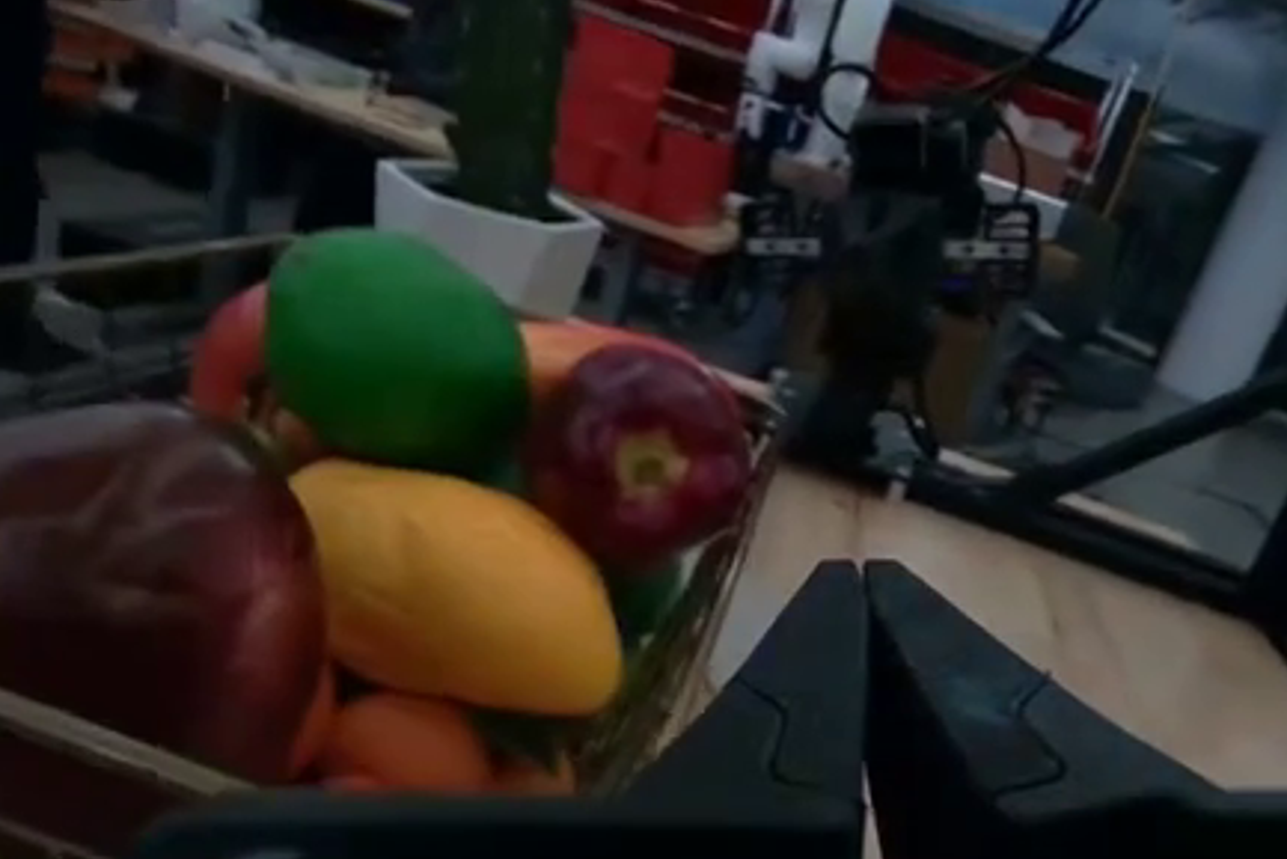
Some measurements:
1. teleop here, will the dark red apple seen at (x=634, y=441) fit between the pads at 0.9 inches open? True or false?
False
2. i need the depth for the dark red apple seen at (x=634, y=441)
Its depth is about 0.249 meters.
